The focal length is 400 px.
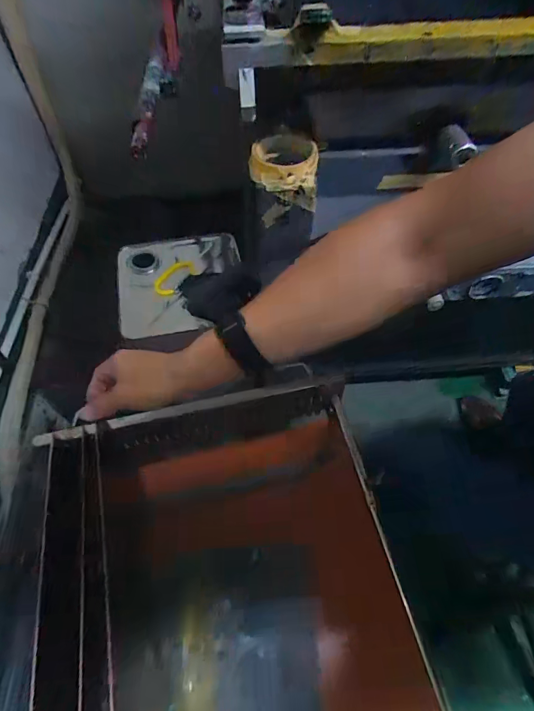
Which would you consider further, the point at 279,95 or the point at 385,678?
the point at 385,678

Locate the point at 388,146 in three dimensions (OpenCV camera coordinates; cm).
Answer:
(16.7, -28.9, 54.5)

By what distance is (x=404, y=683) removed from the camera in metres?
0.555

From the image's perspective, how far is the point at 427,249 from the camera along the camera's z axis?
0.314 metres

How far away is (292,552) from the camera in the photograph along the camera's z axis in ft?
2.157

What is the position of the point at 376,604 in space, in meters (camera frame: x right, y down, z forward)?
(0.170, 0.387, 0.614)

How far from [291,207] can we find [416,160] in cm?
19.6

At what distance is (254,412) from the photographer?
1.912ft

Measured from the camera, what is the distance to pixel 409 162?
22.10 inches

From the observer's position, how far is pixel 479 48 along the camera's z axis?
0.409m

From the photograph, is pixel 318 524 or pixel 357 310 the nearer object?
pixel 357 310

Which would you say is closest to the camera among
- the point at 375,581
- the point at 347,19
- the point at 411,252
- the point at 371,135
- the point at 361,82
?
the point at 411,252

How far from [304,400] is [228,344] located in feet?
0.843

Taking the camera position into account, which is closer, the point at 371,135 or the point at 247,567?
the point at 371,135

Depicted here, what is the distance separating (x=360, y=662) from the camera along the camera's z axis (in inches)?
22.62

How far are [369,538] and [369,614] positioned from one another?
0.355 ft

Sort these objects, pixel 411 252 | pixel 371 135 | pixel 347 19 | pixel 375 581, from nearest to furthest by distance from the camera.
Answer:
pixel 411 252
pixel 347 19
pixel 371 135
pixel 375 581

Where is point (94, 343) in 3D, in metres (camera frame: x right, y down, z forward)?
(-0.612, -0.042, 1.407)

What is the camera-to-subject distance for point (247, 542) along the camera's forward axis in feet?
2.164

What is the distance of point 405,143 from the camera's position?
541 mm

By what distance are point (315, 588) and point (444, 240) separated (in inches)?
22.19

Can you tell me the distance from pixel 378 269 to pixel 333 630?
55.9 centimetres

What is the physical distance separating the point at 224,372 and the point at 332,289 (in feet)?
0.411
